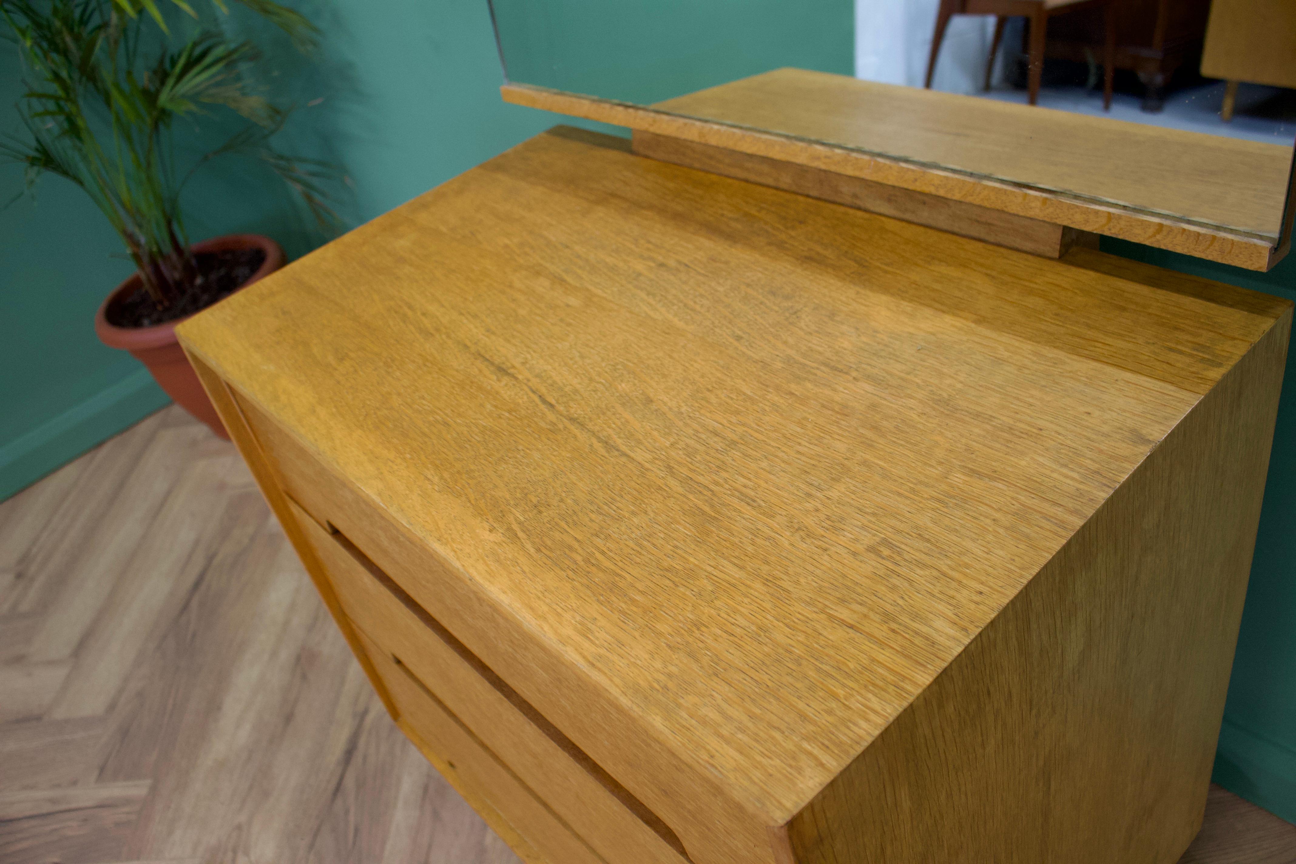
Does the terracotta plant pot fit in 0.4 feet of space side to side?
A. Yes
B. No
B.

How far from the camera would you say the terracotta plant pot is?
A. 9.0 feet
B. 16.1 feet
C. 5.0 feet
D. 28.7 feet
C.

